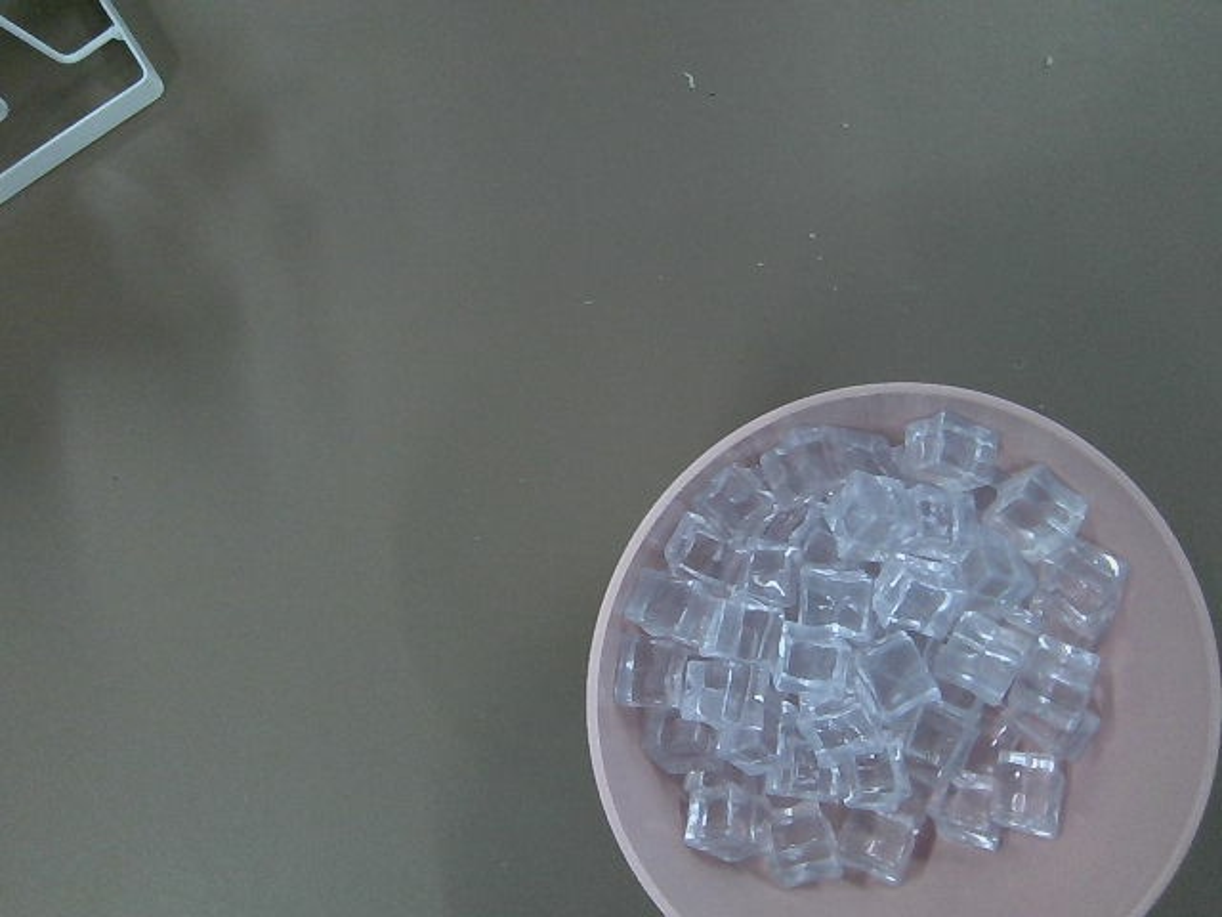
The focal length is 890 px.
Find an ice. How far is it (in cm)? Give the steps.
Location: (1037, 511)
Opposite edges: (1003, 482), (1068, 540)
Size in pixels = sqrt((1068 - 1003)^2 + (540 - 482)^2) = 87 px
Physical size ≈ 2.9 cm
Depth = focal length * physical size / size in pixels = 890 * 2.9 / 87 = 29.7 cm
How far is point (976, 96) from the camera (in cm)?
37.9
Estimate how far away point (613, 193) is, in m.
0.378
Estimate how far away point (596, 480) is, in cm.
37.5
